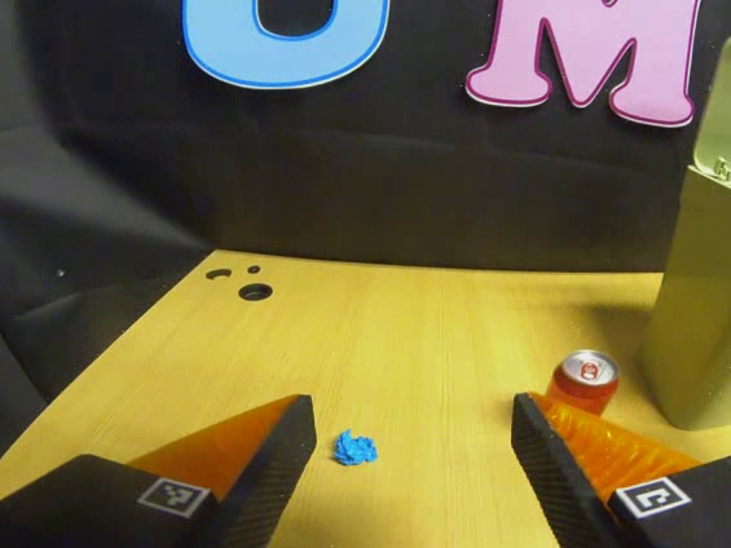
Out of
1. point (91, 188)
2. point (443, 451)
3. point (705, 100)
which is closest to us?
point (443, 451)

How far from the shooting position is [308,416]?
0.518 feet

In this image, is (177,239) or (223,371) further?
(177,239)

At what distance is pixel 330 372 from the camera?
47.3cm

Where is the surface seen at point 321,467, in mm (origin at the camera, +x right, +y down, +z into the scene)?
(-44, 205, 347)

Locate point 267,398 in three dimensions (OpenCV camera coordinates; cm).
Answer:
(-10.9, 15.7, 42.9)

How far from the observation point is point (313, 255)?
69.5 centimetres

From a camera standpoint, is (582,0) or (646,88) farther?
(646,88)

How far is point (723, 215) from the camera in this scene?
0.275 m

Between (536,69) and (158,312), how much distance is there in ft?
2.165

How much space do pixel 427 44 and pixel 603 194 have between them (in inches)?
14.47

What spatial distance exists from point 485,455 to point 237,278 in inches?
19.13

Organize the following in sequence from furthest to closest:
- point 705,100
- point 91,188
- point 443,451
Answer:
point 91,188
point 705,100
point 443,451

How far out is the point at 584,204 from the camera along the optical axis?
569 millimetres

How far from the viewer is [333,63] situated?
0.473 meters

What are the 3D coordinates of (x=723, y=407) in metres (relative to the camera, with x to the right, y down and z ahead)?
(0.351, 0.175, 0.282)

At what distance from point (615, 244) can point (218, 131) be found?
26.57 inches

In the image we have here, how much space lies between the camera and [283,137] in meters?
0.555

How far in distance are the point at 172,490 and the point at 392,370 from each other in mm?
410

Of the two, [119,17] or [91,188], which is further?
[91,188]

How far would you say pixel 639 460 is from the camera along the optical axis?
0.091 meters

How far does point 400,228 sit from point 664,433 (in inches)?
19.46

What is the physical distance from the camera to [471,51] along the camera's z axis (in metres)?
0.448
